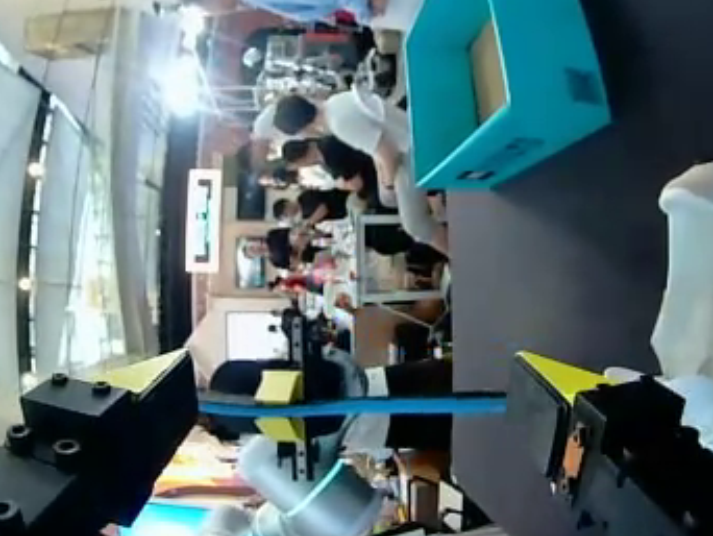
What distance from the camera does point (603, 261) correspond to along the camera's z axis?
0.464 m

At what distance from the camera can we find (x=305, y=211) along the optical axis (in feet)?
12.756

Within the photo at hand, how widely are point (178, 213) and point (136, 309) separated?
1.788 m

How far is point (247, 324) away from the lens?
7.082 metres

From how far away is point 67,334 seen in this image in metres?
5.488

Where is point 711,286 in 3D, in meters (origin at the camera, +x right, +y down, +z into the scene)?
(0.260, 0.026, 0.246)

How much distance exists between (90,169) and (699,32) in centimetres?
725.4

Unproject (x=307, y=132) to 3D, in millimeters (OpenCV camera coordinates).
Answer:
(-272, -745, 2335)

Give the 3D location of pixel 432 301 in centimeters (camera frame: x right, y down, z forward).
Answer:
(47.7, 21.6, 274.1)

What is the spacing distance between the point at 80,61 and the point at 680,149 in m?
7.090

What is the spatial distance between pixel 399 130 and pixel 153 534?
7.267ft

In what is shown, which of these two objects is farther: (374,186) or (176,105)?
(176,105)

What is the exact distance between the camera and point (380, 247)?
9.596ft

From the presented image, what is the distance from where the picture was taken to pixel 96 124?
560.2 centimetres

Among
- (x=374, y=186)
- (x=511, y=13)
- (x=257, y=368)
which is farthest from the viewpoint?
(x=374, y=186)

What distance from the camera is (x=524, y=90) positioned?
1.309 feet

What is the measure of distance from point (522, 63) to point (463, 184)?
330 millimetres

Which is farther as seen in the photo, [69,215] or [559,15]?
[69,215]

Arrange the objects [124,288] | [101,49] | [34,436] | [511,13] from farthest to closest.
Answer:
[124,288] > [101,49] > [511,13] > [34,436]

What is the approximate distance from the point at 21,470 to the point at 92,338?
7.333m

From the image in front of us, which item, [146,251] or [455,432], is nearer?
[455,432]

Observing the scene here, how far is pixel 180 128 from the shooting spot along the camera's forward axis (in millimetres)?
6765

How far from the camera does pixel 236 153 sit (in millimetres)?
7006
